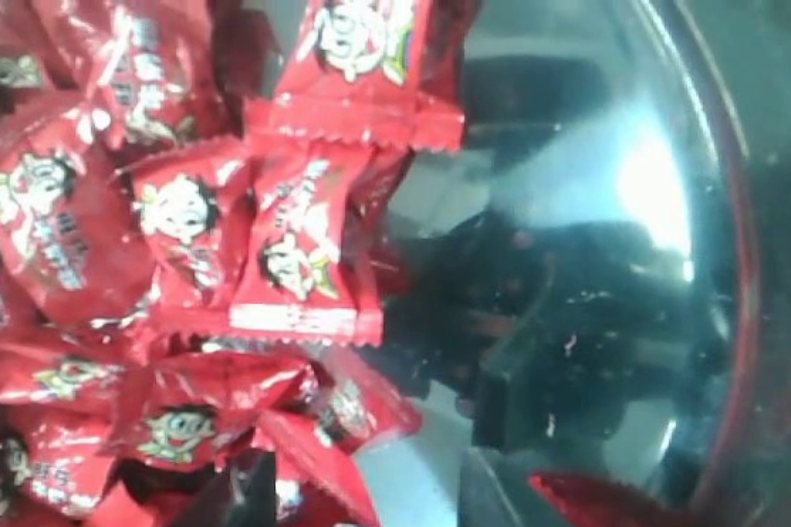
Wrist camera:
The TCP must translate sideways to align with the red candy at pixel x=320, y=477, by 0.9 cm to the left.
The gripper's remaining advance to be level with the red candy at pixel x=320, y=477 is 1.0 cm.
